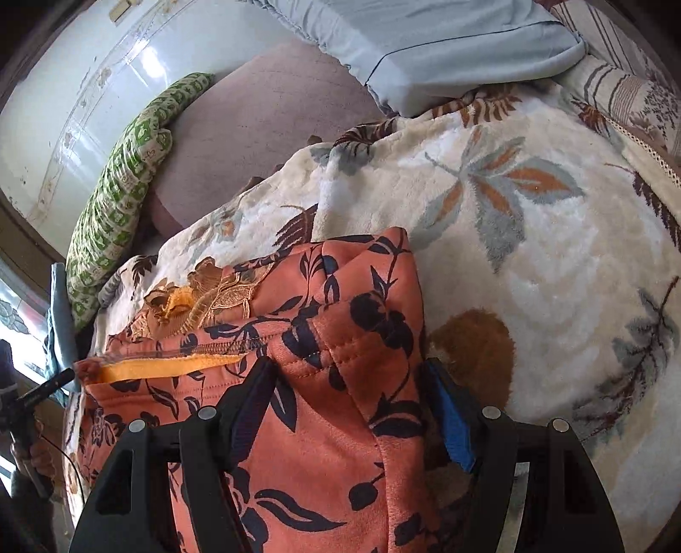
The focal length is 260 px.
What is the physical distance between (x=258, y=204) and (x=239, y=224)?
36 millimetres

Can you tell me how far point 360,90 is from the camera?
29.8 centimetres

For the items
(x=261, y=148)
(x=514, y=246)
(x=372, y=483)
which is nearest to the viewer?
(x=372, y=483)

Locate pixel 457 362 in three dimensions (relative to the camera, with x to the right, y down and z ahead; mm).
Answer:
(62, 39, 131)

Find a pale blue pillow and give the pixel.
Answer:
[447, 47]

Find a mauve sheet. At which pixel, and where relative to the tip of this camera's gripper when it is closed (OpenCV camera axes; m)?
(264,128), offset (-0.128, -0.292, 0.211)

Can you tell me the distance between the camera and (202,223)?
0.371 m

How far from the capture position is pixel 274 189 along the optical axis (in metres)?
0.318

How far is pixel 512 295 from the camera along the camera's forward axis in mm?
133

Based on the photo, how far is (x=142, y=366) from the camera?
158 millimetres

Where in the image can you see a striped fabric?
(617, 89)

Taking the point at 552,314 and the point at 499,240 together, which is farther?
the point at 499,240

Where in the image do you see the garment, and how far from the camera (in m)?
[324, 340], 0.104 m

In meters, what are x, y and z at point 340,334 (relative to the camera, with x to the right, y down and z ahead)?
(-0.002, 0.018, 0.104)

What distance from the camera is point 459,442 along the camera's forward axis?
0.069 meters

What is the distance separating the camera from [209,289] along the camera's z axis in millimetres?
233

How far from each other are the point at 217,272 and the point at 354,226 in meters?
0.146

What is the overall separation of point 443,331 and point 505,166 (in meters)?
0.157

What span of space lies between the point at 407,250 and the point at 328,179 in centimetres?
13.5

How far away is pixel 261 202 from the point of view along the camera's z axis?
0.316 metres

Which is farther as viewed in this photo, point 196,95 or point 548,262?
point 196,95
